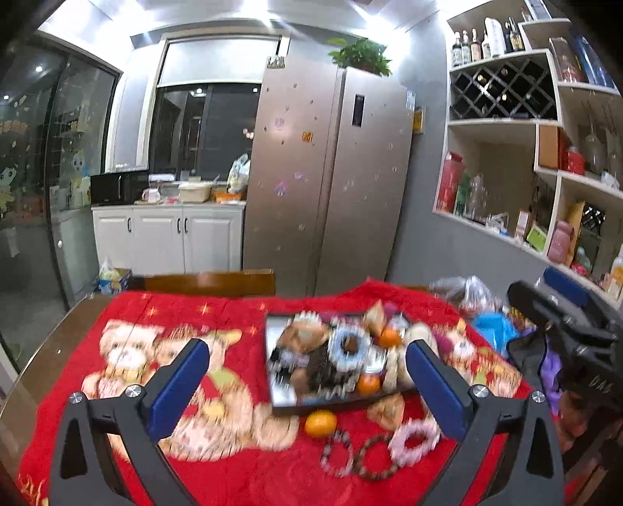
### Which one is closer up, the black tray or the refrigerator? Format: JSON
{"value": "black tray"}

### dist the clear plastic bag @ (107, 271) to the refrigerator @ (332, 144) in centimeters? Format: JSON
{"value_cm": 190.9}

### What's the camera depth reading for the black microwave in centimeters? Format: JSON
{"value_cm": 133.5}

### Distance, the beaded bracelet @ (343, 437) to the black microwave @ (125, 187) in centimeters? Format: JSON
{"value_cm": 195.5}

